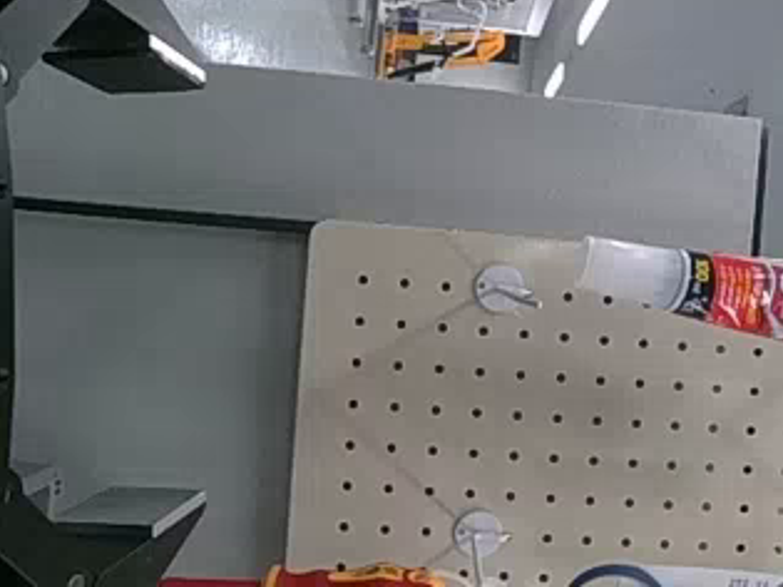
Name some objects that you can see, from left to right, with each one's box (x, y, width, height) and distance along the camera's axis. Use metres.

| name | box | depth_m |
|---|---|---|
| metal pegboard hook | [452, 510, 60, 77] | 0.380 |
| metal pegboard hook | [475, 264, 67, 49] | 0.380 |

